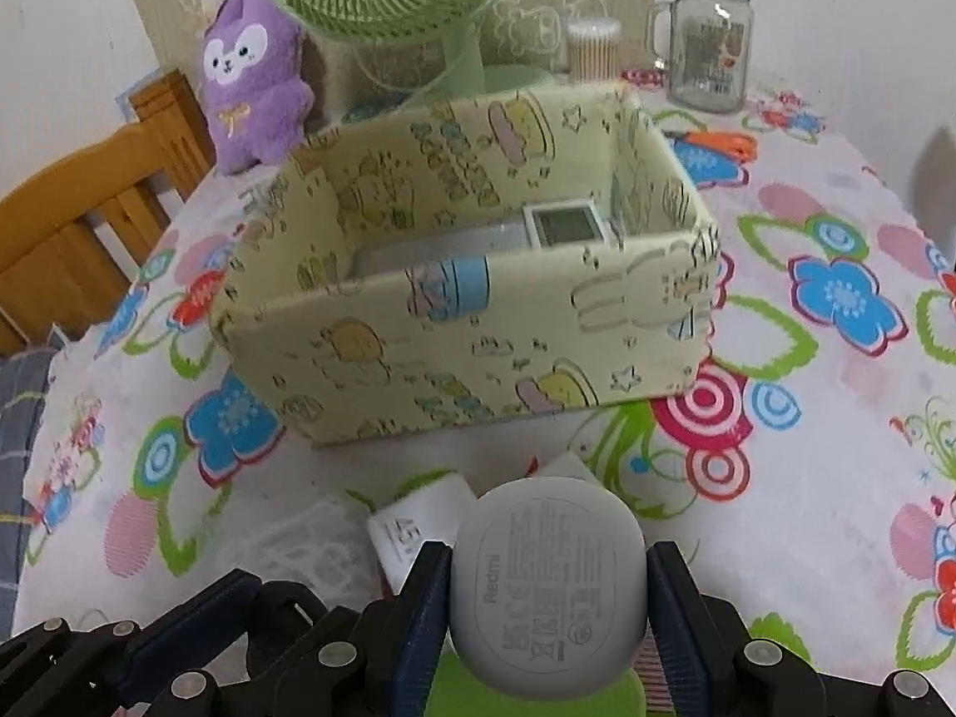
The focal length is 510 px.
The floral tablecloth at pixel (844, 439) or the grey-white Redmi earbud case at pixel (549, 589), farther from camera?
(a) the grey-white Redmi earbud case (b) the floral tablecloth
b
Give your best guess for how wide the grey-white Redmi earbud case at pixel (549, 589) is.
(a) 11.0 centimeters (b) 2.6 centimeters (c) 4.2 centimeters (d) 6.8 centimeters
c
